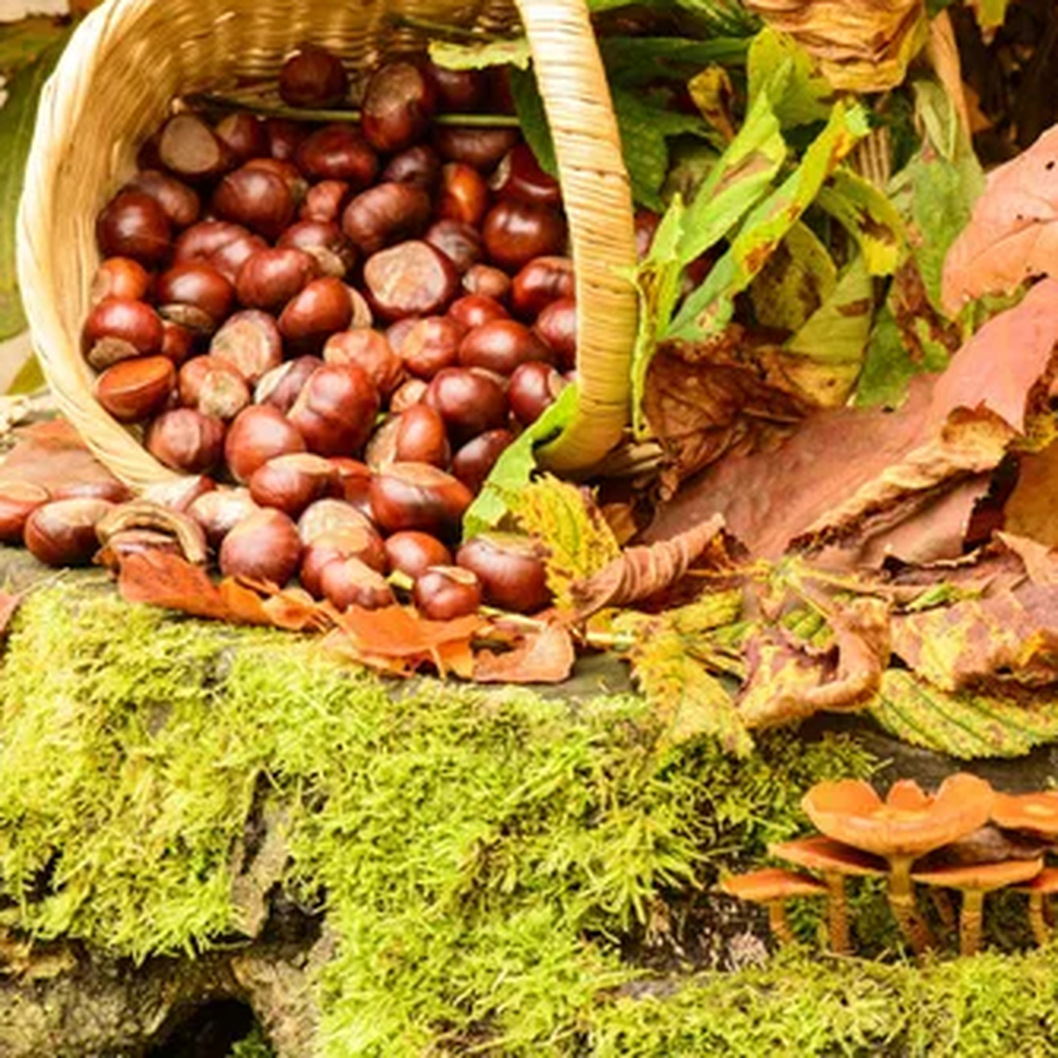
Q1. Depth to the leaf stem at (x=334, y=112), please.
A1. It's about 128.8 cm away.

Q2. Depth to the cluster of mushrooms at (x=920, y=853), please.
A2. It's about 94.2 cm away.

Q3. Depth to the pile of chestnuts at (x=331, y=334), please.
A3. It's about 123.0 cm away.

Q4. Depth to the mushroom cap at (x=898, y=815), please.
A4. It's about 92.7 cm away.

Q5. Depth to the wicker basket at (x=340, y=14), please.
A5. It's about 125.1 cm away.

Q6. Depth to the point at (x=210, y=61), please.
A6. It's about 127.1 cm away.

